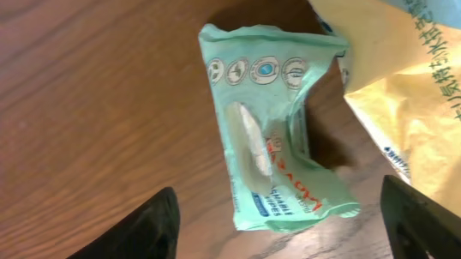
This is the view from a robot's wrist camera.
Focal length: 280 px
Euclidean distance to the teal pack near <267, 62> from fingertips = 6.1 cm
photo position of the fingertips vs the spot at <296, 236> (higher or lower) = higher
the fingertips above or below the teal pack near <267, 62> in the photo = below
